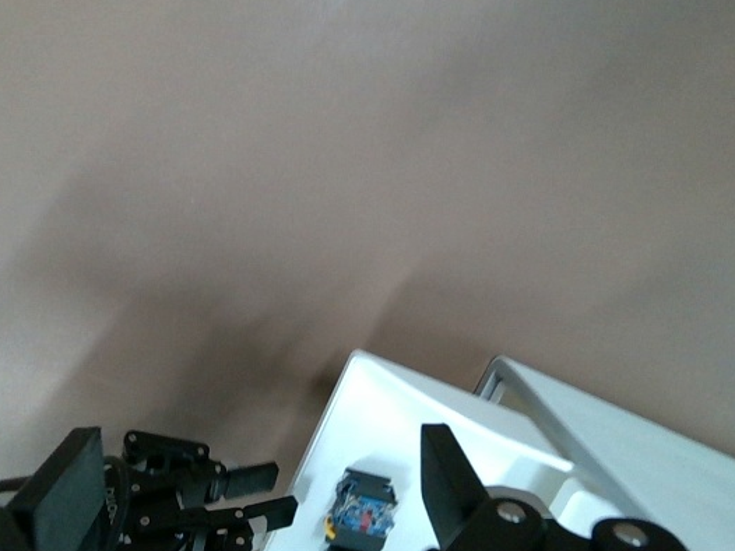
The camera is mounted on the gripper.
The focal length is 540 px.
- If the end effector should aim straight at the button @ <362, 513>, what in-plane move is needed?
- It needs 5.4 centimeters right and 13.5 centimeters down.
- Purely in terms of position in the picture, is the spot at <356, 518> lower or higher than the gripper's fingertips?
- In the picture, the spot at <356, 518> appears lower than the gripper's fingertips.
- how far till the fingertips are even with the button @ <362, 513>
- About 16.3 centimeters, forward only.
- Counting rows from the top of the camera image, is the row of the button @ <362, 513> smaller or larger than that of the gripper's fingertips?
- The row number is larger for the button @ <362, 513>.
